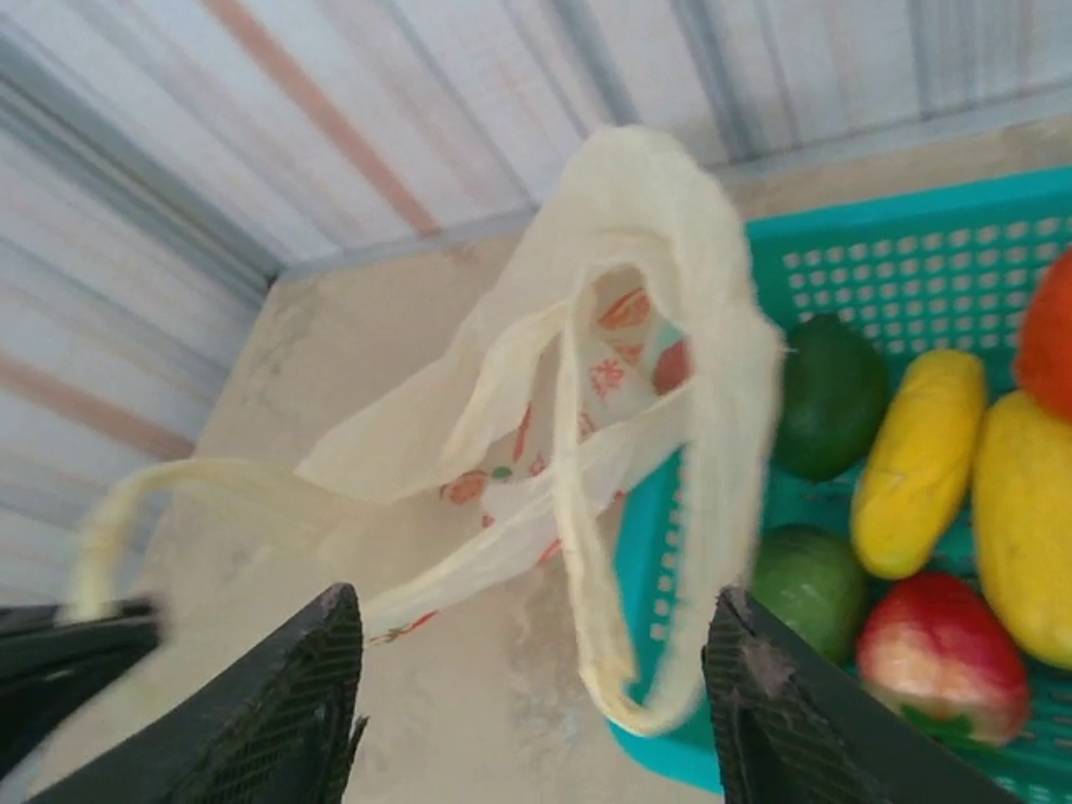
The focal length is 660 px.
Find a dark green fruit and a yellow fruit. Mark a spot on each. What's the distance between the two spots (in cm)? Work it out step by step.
Dark green fruit: pixel (834, 377), depth ≈ 32.9 cm
Yellow fruit: pixel (913, 481), depth ≈ 29.8 cm
Offset across the image ≈ 5.3 cm
Depth offset = 32.9 - 29.8 = 3.1 cm
Straight-line distance = √(offset across the image² + depth offset²) = √(5.3² + 3.1²) = 6.1 cm
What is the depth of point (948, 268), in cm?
31.6
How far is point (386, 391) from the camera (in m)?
0.612
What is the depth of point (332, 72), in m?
0.569
